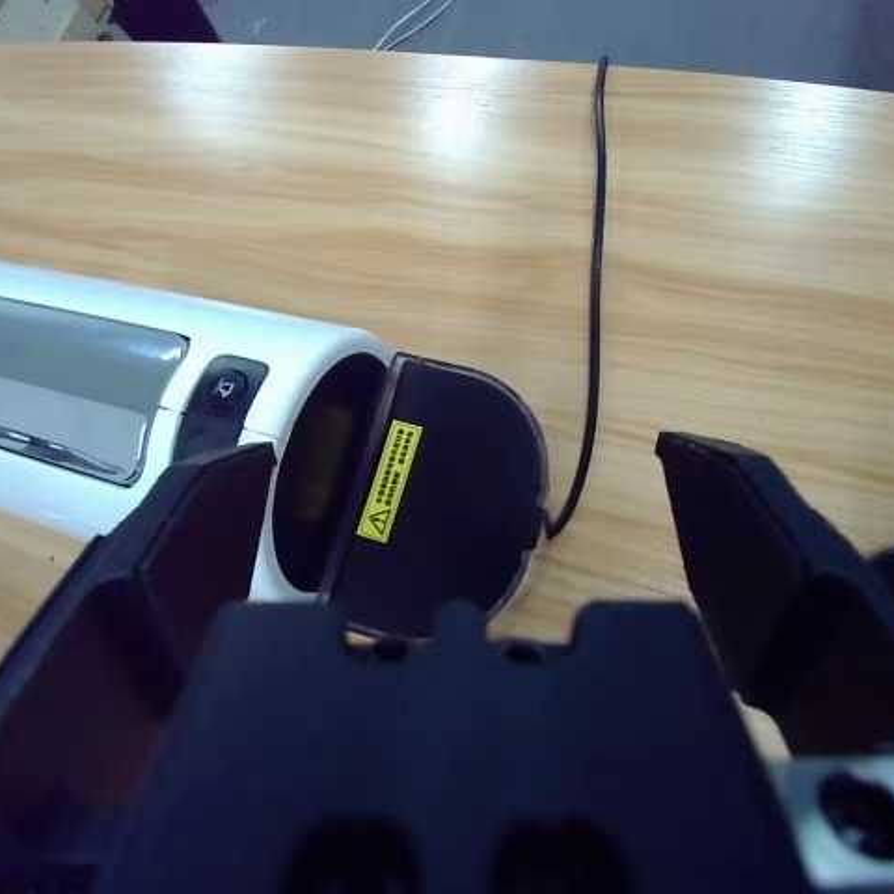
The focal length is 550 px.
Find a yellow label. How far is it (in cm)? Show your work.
Pixel: (377, 520)
Endpoints: (371, 539), (408, 424)
Size in the image = √((408 − 371)² + (539 − 424)²) = 121 px
True size ≈ 4.5 cm
Depth = focal length × true size ÷ size in the image = 550 × 4.5 ÷ 121 = 20.5 cm
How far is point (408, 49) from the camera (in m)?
1.40
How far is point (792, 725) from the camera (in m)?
0.08
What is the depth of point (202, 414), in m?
0.16
